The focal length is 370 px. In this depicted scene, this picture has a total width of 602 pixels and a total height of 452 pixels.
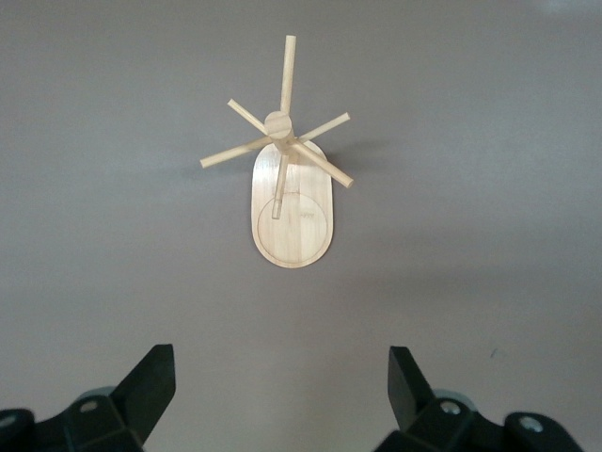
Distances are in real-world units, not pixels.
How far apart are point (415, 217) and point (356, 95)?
22.8 cm

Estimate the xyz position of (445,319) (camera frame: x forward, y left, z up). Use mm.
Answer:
(641, -250, -158)

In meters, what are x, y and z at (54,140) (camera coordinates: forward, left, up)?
(0.613, 0.424, 0.152)

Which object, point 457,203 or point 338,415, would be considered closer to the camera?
point 457,203

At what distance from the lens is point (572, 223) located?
0.621 metres

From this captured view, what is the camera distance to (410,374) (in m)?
0.126

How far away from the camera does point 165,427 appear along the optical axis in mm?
672

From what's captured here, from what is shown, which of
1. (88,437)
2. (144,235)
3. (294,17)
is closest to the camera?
(88,437)

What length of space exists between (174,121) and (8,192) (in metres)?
0.315

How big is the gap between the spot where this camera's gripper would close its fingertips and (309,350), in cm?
51.0

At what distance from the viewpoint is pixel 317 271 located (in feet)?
2.082

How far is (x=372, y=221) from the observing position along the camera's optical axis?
0.624 m

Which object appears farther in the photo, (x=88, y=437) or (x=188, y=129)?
(x=188, y=129)

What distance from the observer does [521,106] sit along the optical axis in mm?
602

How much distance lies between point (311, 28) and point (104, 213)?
0.468m

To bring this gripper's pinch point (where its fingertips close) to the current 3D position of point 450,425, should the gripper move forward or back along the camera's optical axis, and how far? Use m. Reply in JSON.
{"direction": "back", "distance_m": 0.066}

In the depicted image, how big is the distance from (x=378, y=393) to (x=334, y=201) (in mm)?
355

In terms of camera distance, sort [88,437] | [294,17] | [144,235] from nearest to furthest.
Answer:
1. [88,437]
2. [294,17]
3. [144,235]

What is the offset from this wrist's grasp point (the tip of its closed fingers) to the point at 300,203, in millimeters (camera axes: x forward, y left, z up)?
(449, -4, 106)

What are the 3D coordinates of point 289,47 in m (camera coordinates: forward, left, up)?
(0.338, 0.014, 0.170)

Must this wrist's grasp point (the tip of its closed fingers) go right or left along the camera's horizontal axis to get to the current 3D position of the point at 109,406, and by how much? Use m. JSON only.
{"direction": "left", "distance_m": 0.048}

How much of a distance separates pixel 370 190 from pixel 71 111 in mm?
522

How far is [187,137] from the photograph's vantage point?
0.612 m

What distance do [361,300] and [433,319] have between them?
0.131 meters

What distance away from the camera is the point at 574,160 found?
0.610 meters

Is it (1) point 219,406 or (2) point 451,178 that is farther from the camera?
(1) point 219,406

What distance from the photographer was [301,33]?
1.948 ft
